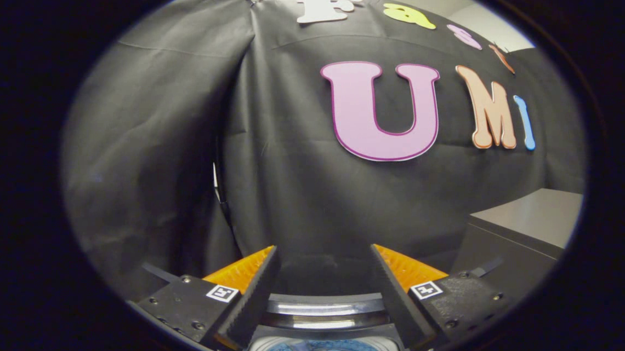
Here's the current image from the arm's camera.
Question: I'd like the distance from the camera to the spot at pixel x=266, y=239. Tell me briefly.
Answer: Close to 35.0 cm.

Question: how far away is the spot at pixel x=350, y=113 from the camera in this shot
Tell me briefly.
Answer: The spot at pixel x=350, y=113 sits about 32.2 cm away.

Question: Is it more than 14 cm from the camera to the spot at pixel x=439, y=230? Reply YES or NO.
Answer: YES

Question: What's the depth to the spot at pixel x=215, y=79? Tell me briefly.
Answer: 29.3 cm.

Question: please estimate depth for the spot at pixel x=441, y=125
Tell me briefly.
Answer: Maybe 30.4 cm.

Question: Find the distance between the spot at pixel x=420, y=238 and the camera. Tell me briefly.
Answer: 30.8 cm, roughly.

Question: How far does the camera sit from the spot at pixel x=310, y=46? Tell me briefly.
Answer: Roughly 32.4 cm.

